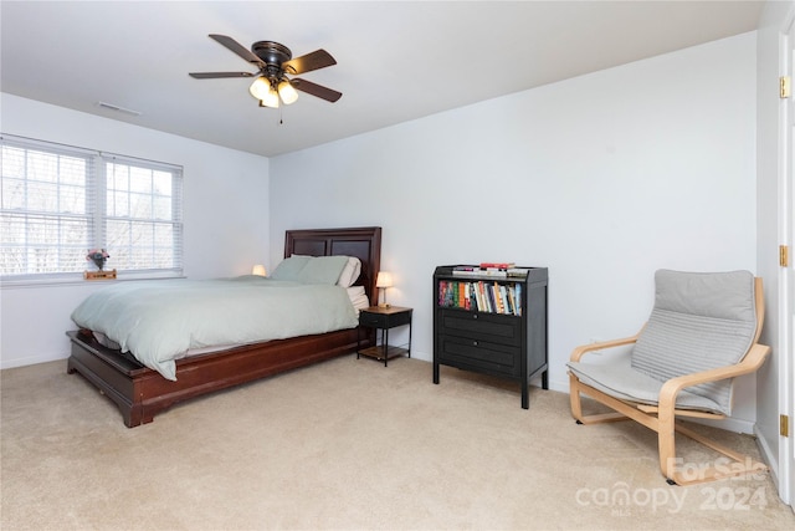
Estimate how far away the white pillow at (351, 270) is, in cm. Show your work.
Endpoints: (346, 255), (346, 288)
Physical span ≈ 37.1 cm
Span in the image = 288 − 255 = 33 px
Focal length ≈ 380 px
Distance from the camera = focal length × physical span / span in the image = 380 × 37.1 / 33 = 427.2 cm
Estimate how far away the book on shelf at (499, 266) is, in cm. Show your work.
Endpoints: (479, 266), (515, 266)
Physical span ≈ 29.4 cm
Span in the image = 515 − 479 = 36 px
Distance from the camera = focal length × physical span / span in the image = 380 × 29.4 / 36 = 310.3 cm
